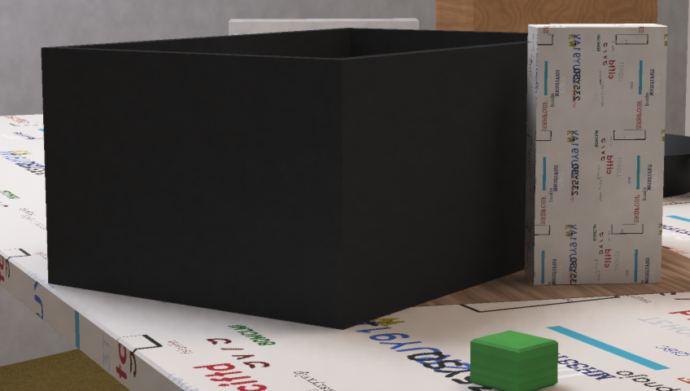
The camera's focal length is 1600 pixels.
What depth does the camera see the box @ (595, 153) at?
1. 185.1 centimeters
2. 303.0 centimeters
3. 113.0 centimeters
4. 69.0 centimeters
Answer:
3.
What depth does the camera see pixel (331, 25) at?
1. 529.1 centimeters
2. 351.8 centimeters
Answer:
2.
What depth does the camera see the block @ (513, 362) at?
1. 85.6 centimeters
2. 57.1 centimeters
Answer:
1.
What depth does the camera see pixel (595, 243) at?
1. 229.2 centimeters
2. 114.0 centimeters
Answer:
2.
